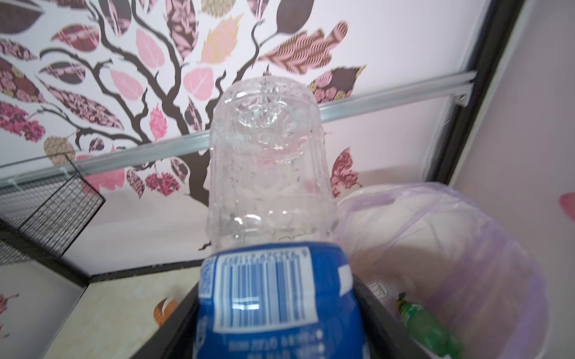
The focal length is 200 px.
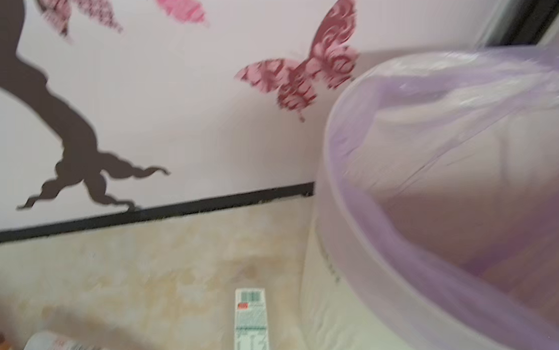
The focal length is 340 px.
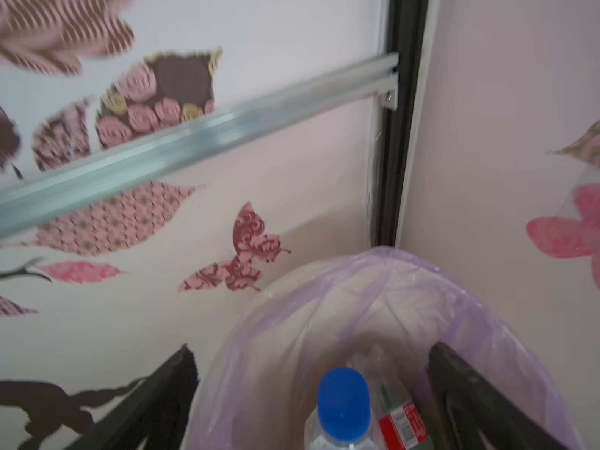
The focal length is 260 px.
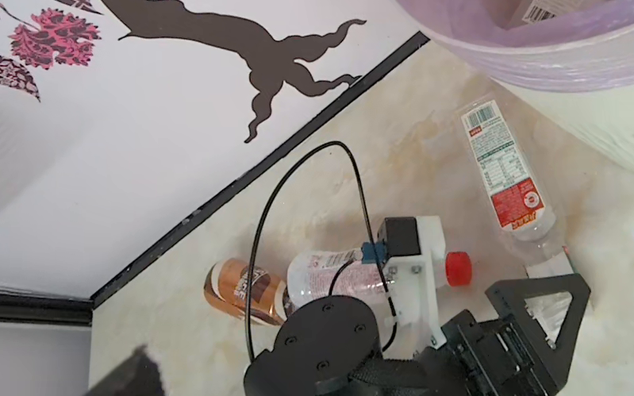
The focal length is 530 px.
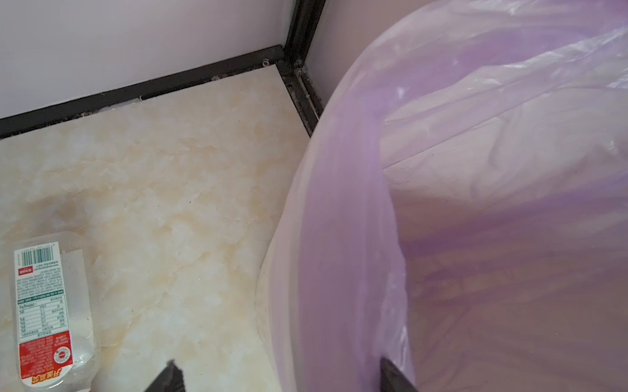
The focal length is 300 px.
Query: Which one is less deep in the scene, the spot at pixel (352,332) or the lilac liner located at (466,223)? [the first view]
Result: spot at pixel (352,332)
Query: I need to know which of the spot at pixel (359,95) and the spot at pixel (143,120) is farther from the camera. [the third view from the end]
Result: spot at pixel (359,95)
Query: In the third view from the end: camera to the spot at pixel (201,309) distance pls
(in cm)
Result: 45.2
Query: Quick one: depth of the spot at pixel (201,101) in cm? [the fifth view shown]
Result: 41.8
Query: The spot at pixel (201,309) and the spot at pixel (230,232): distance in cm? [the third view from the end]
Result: 15.6
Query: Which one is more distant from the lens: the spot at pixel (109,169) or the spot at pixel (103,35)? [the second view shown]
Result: spot at pixel (109,169)
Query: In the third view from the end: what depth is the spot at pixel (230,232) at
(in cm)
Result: 38.7
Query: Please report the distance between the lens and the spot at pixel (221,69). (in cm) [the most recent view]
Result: 46.1
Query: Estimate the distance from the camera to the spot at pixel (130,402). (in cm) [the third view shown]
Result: 7.3
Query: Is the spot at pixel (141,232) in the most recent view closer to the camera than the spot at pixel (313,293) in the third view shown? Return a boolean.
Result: false
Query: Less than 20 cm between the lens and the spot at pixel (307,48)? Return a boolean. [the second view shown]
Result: false
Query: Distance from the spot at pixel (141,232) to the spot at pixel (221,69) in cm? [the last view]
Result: 26.2
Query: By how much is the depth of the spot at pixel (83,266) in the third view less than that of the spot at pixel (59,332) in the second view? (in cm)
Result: 10.3
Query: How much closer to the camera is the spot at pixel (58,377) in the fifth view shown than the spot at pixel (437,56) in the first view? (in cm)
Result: 14.0
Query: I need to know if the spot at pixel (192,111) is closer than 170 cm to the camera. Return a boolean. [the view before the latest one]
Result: true
